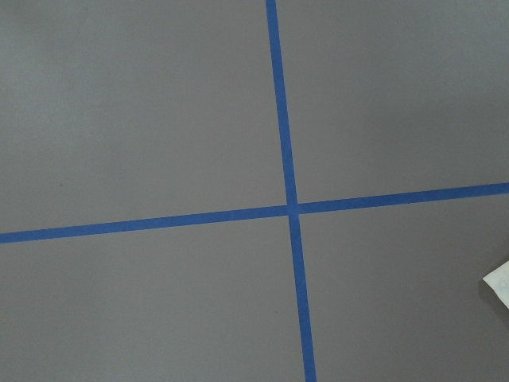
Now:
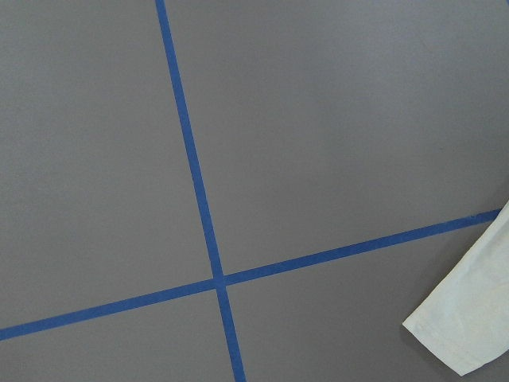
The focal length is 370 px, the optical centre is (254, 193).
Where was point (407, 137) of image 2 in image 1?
out of view
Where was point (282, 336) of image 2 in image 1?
[351, 271]
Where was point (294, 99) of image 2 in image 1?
[397, 23]
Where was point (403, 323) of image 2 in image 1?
[484, 278]
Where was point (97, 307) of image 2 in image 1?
[170, 217]
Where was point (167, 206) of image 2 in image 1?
[247, 126]
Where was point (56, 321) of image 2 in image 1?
[130, 225]
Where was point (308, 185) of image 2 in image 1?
[400, 120]
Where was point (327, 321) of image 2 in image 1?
[400, 263]
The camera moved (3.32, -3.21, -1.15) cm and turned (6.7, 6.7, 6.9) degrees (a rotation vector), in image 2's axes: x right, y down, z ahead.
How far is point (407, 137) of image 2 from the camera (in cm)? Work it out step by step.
Same point in image 1: out of view, so can't triangulate
Depth by eye ~ 39.1 cm
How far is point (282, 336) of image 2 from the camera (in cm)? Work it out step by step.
Same point in image 1: (351, 271)
Lens distortion: small
With the camera's turn undone = (351, 271) rotated by (-6.7, -6.7, -6.9) degrees = (319, 305)
Shift in x = 319 - 282 = 37 px
Pixels from centre = 319 - 254 = 65 px
Depth = (focal length * move right - pixels from centre * move ahead) / shift = (370 * 3.32 - 65 * (-1.15)) / 37 = (1228.4 - (-74.75)) / 37 = 1303.15 / 37 = 35.2 cm
